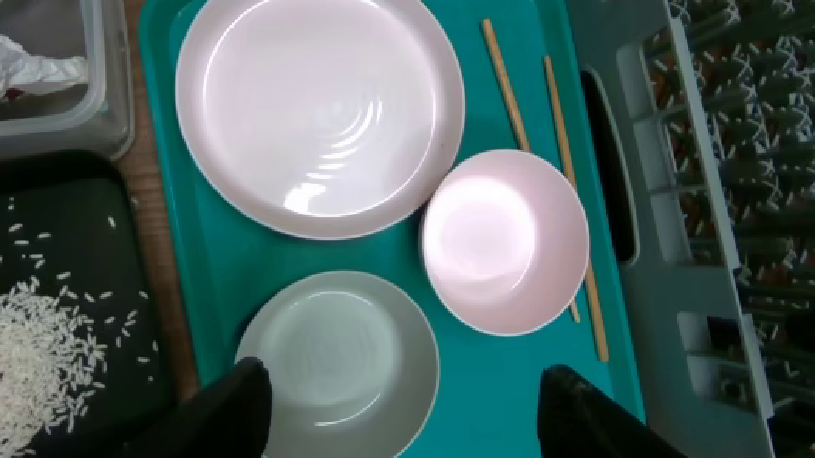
Which one is less far from the gripper tips: the black tray at 50,222 or the white bowl at 341,369?
Options: the white bowl | the black tray
Answer: the white bowl
